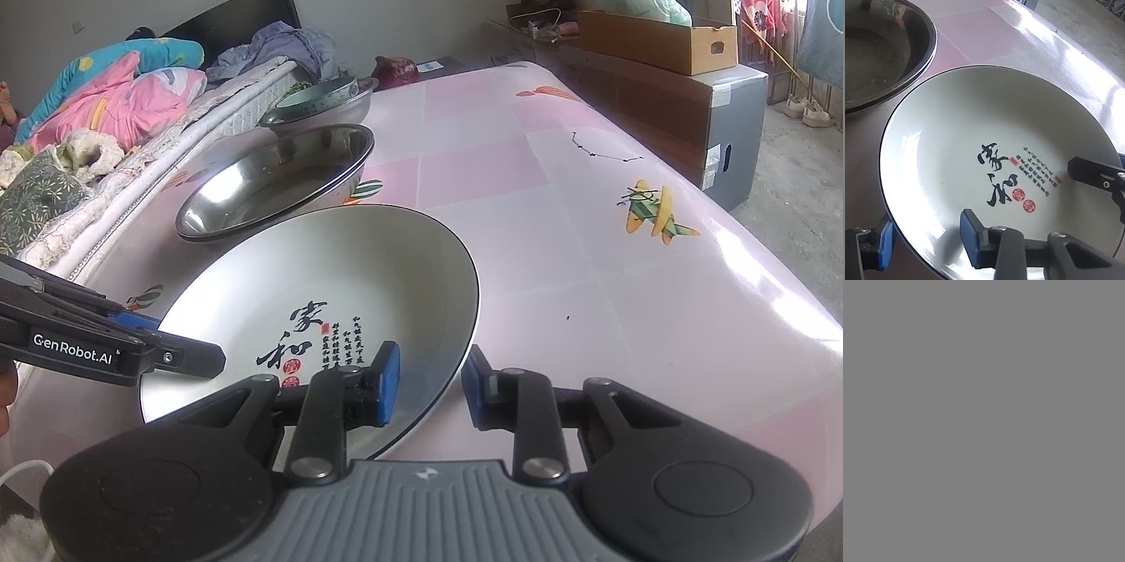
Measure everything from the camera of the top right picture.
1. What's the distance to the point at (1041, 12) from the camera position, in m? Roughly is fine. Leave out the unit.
1.57
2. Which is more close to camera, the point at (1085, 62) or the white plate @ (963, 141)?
white plate @ (963, 141)
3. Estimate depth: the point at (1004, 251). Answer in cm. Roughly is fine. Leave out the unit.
8
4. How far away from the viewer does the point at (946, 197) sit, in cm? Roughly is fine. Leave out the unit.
17
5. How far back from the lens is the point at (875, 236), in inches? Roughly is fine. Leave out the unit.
4
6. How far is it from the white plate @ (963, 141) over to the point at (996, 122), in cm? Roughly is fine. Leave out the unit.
3
